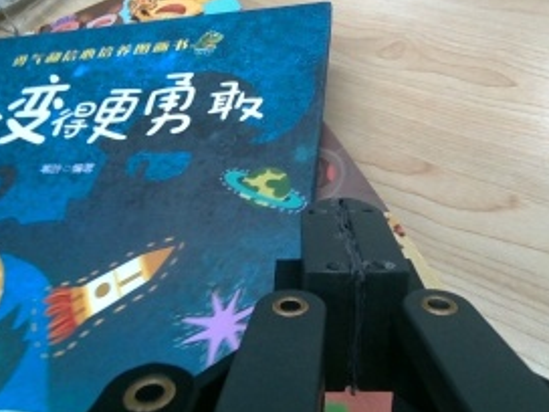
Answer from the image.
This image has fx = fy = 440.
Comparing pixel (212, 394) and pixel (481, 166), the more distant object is pixel (481, 166).
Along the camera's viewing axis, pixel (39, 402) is 118 mm out.
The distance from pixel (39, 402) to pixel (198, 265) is 54 mm.
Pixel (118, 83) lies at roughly 191 mm from the camera.
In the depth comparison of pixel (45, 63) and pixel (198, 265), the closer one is pixel (198, 265).
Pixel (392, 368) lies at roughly 77 mm from the camera.
